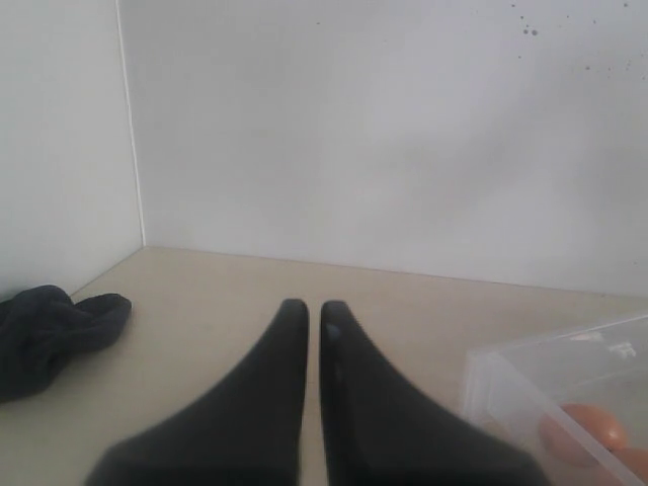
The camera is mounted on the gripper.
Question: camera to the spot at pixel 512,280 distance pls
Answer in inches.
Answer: 27.4 in

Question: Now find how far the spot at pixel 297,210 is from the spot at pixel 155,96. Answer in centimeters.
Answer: 25.8 cm

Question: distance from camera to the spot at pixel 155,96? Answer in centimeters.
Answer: 71.4 cm

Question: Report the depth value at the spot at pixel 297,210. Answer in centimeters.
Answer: 72.7 cm

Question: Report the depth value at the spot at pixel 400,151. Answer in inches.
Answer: 25.8 in

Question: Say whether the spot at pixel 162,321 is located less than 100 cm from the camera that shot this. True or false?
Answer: true

